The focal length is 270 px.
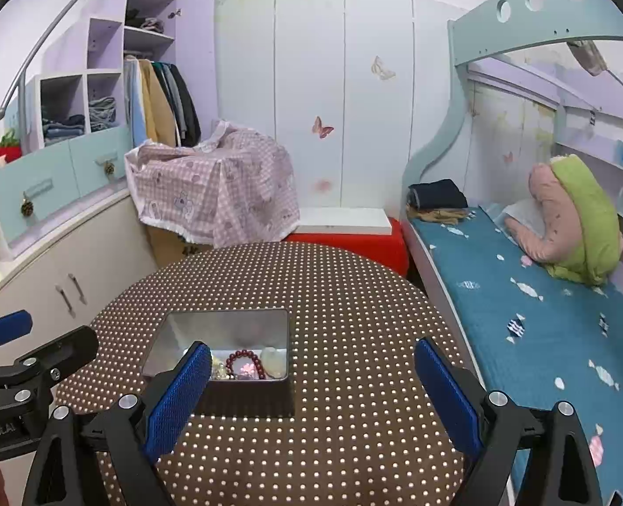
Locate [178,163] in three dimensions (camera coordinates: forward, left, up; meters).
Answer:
(0.913, 0.507, 0.350)

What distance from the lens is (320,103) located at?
140.9 centimetres

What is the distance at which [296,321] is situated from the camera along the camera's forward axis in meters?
0.363

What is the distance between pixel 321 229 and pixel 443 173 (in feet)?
2.790

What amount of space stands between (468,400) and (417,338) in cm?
28.1

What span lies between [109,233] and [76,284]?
25.3cm

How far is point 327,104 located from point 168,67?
948 mm

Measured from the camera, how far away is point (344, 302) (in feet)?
1.293

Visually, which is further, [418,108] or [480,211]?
[480,211]

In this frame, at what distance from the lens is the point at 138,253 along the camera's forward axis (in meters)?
1.013

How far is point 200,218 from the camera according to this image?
93.5 cm

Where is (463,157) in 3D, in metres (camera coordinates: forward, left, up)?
(1.438, -0.949, 0.618)

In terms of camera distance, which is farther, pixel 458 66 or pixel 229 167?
pixel 458 66

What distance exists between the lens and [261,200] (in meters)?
1.179

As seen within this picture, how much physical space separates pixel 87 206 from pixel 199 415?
3.339 ft

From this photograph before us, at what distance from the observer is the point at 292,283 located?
0.441 meters

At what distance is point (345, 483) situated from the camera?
6.70 inches

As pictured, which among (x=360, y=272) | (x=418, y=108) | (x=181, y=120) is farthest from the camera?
(x=418, y=108)

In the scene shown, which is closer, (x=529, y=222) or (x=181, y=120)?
(x=529, y=222)

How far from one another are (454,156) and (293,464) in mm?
1739

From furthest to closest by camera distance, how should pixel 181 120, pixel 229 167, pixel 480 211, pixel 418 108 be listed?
1. pixel 480 211
2. pixel 418 108
3. pixel 181 120
4. pixel 229 167

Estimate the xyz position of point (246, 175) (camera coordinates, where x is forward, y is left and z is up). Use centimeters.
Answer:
(104.9, 26.0, 31.4)

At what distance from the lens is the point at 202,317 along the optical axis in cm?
28.2
